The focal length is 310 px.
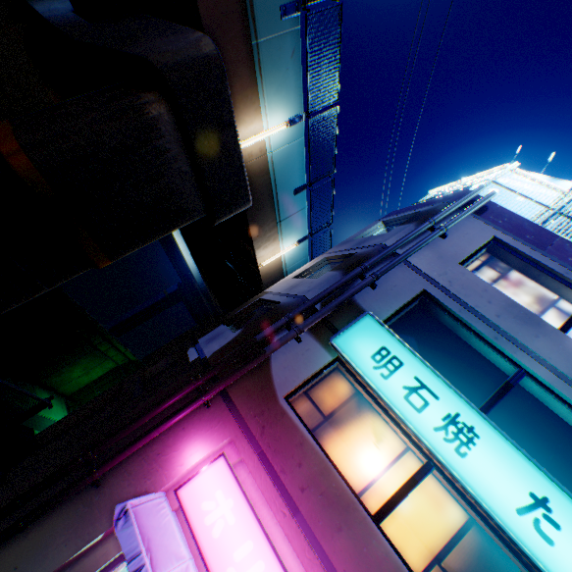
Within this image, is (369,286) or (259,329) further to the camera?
(369,286)

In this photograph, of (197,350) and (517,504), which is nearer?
(517,504)

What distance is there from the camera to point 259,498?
6.37 metres

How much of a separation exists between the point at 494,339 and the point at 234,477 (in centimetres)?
649

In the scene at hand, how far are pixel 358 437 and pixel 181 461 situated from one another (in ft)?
12.4

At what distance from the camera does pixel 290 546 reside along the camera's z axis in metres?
5.90

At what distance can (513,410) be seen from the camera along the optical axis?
23.3 feet

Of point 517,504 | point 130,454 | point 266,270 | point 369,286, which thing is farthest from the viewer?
point 266,270

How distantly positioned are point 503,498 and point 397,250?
5997 mm

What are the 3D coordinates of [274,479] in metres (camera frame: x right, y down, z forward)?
(-0.24, 3.71, 6.09)

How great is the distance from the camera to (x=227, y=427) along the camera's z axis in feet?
22.0

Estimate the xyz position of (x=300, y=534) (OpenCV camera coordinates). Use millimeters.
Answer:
(249, 4345, 5571)

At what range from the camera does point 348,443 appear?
692 centimetres

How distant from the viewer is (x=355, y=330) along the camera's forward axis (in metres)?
7.73

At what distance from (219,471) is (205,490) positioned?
39 centimetres

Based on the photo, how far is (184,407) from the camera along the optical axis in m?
6.65

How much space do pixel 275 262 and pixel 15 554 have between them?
418 inches

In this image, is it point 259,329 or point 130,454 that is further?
point 259,329

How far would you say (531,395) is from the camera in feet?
23.8

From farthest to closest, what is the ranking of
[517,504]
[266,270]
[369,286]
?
[266,270] > [369,286] > [517,504]

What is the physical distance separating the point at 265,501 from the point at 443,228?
27.1ft

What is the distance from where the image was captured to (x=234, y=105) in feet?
26.2

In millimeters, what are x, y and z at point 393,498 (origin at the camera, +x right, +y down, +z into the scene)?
(1972, 3906, 5868)
